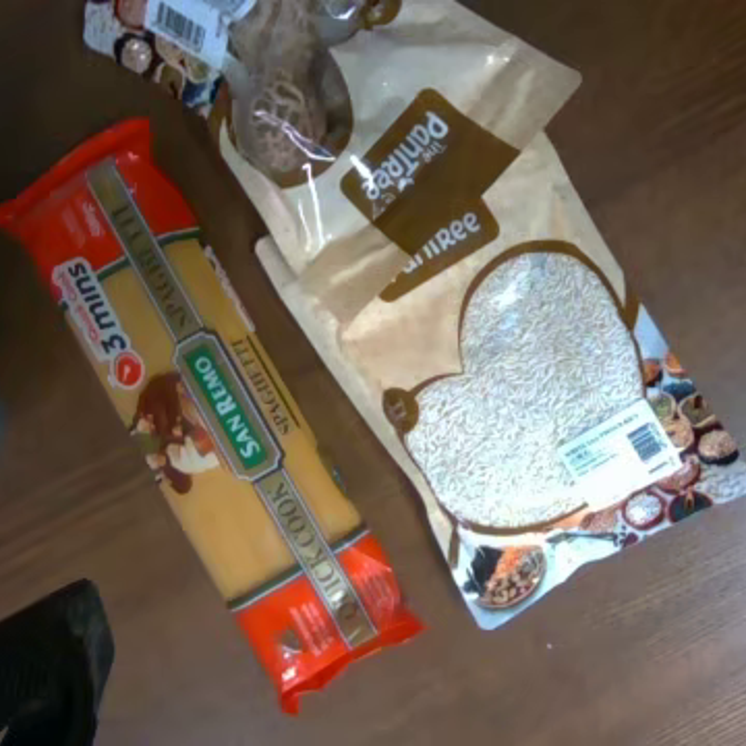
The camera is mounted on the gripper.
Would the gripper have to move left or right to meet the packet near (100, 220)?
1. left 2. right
1
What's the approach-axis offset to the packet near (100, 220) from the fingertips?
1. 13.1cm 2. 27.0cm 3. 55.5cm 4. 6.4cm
2
